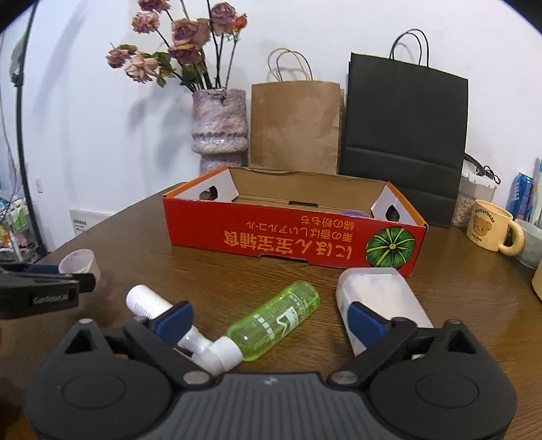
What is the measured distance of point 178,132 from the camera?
2.106 ft

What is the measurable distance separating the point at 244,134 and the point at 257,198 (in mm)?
158

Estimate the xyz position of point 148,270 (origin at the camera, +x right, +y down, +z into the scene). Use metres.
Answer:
(-0.151, 0.032, 0.280)

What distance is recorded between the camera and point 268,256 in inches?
12.54

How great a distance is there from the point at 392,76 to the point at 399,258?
357 mm

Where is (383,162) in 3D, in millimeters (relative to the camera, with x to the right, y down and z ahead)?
(216, -159, 436)

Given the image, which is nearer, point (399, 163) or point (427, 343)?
point (427, 343)

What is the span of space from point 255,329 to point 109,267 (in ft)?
0.762

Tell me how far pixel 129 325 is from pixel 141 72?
52.7 cm

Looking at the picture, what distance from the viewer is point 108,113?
2.183ft

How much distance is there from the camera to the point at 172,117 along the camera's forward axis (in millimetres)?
626

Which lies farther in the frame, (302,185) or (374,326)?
(302,185)

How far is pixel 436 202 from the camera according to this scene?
16.89 inches

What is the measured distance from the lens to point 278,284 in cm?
26.8

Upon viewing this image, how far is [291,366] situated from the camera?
0.174 m

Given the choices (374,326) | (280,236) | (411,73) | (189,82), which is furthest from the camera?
(189,82)

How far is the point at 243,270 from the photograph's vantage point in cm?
28.9

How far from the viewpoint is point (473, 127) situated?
1.370ft

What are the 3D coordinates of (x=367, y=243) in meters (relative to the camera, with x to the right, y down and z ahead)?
(0.108, -0.001, 0.271)

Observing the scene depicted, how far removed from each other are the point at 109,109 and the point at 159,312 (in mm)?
869

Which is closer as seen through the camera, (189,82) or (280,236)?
(280,236)

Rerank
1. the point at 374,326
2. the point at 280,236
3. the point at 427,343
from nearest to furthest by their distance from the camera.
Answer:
the point at 427,343
the point at 374,326
the point at 280,236

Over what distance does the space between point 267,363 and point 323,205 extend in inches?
14.71
